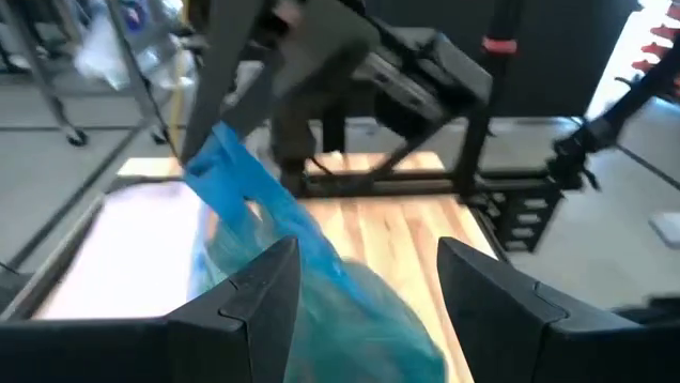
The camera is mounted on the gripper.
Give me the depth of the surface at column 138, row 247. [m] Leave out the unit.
0.57
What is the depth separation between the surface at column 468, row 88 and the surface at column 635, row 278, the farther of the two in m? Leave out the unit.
1.41
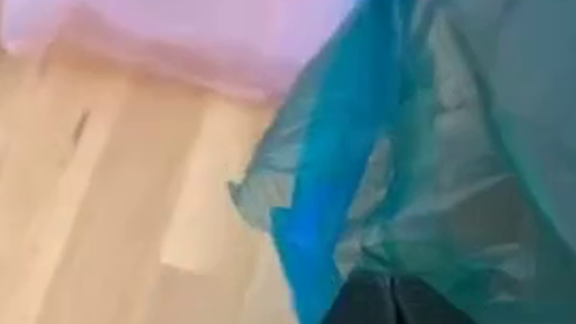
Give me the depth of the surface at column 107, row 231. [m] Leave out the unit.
0.33
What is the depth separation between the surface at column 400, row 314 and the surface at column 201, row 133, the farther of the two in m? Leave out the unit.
0.27
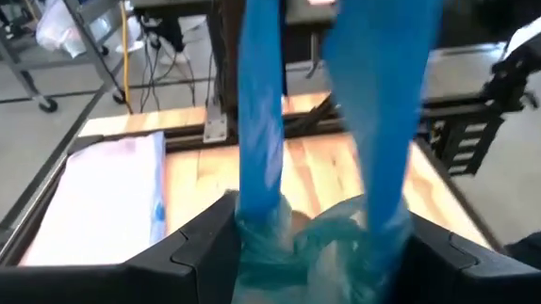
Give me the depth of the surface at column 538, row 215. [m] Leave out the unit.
1.35
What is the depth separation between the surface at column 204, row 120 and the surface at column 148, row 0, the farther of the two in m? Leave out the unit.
0.12
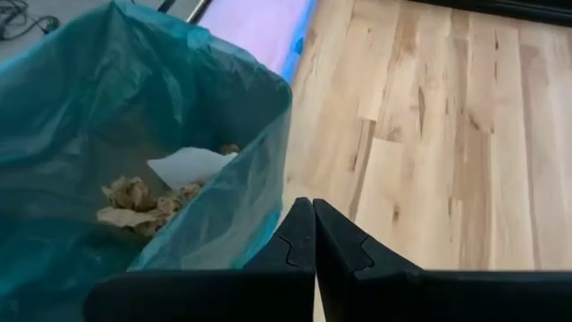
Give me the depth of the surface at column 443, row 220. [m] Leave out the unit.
0.38
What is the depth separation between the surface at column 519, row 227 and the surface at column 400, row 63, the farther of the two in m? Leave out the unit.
0.14
